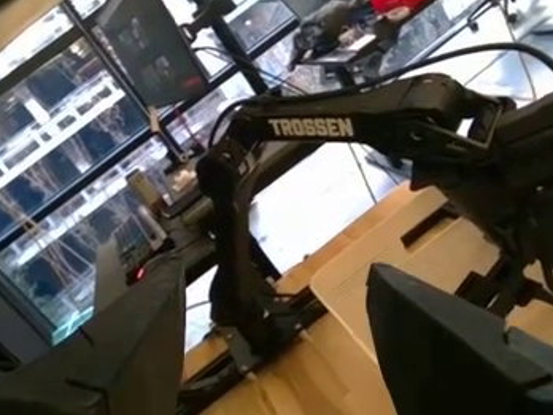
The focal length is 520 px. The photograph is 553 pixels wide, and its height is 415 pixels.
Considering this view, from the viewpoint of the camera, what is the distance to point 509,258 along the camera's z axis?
19.75 inches

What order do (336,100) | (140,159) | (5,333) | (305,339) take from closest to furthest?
(336,100), (305,339), (5,333), (140,159)

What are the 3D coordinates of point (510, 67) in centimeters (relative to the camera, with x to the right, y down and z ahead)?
(139.8, -84.2, 318.1)

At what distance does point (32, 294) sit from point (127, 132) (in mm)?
1453

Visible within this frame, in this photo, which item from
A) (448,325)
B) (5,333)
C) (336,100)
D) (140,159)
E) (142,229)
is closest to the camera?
(448,325)

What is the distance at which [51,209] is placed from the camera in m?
3.744

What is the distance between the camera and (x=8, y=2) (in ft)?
10.887

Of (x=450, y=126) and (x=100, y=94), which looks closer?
(x=450, y=126)

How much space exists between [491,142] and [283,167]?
32.49 inches

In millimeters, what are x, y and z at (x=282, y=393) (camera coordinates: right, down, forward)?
(6, 272, 765)

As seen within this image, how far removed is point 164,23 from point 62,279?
3.212 meters

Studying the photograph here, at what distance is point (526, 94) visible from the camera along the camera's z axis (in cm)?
281.8

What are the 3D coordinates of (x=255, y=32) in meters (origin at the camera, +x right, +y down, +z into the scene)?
(-0.161, -1.261, 3.687)

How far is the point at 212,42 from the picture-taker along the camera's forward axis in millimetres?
1560

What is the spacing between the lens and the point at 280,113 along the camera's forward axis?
0.530 meters

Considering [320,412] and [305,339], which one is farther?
[305,339]

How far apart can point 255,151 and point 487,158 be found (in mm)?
251

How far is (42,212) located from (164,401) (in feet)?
13.272

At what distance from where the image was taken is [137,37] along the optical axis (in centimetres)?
131.4

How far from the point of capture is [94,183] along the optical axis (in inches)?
148.35

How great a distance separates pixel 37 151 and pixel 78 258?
2.827ft

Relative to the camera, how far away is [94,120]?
12.026 ft

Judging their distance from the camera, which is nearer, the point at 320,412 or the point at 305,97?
the point at 305,97
